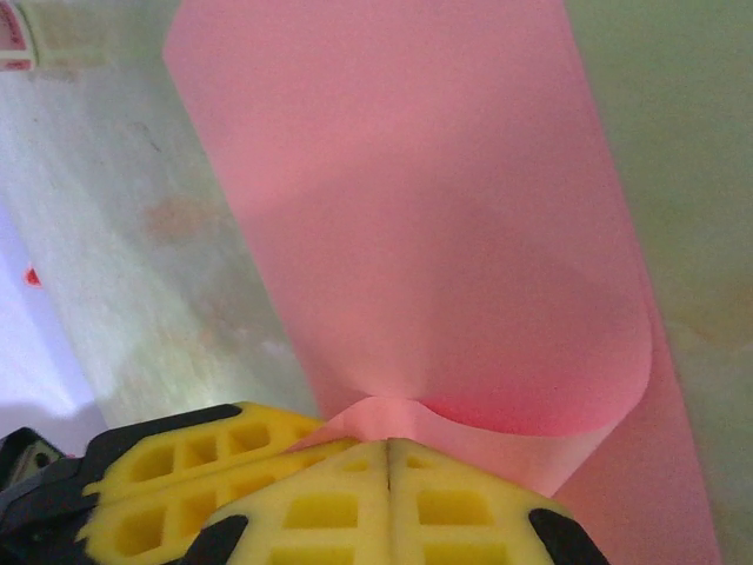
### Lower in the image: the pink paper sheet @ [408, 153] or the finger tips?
the finger tips

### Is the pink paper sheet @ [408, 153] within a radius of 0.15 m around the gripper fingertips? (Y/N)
Y

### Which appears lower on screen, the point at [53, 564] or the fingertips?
the point at [53, 564]

